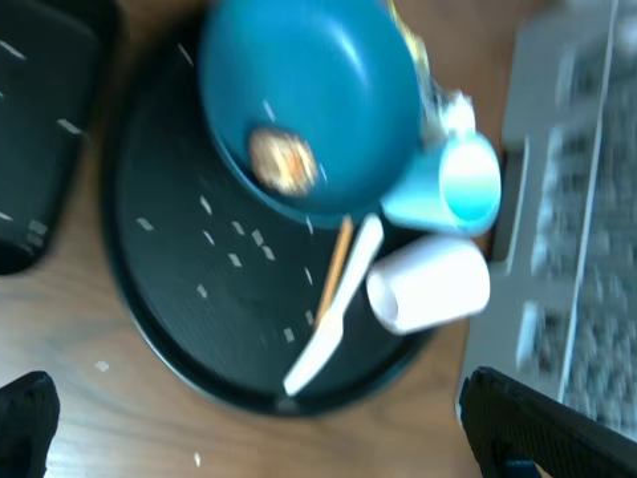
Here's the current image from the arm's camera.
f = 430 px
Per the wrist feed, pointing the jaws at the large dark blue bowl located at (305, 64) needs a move up.
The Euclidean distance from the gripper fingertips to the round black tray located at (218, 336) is 0.25 m.
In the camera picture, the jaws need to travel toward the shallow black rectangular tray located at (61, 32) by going up.
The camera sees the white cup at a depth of 0.36 m.
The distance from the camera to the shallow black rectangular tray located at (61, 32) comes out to 0.29 m.
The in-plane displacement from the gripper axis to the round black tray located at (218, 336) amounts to 0.03 m to the left and 0.15 m down.
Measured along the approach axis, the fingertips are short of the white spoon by 0.23 m.
